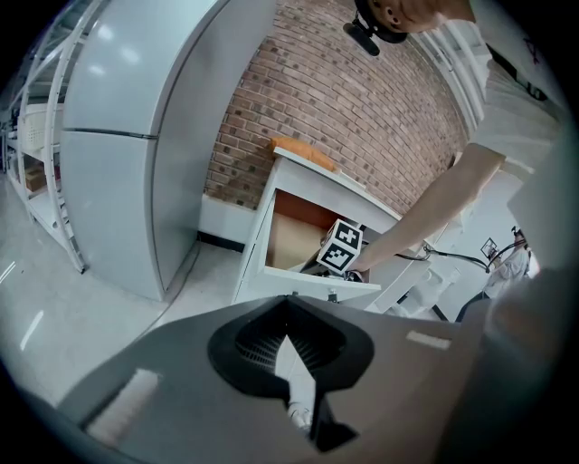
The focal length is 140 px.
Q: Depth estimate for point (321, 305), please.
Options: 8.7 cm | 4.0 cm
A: 8.7 cm
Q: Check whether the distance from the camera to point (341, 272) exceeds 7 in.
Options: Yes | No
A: Yes
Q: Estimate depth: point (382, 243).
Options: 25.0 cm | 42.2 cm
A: 25.0 cm
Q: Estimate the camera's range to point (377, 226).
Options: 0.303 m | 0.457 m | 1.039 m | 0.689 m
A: 0.457 m
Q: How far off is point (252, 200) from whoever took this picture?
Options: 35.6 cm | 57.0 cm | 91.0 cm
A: 91.0 cm
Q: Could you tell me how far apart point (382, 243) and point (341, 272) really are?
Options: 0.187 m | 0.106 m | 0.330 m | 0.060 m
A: 0.106 m
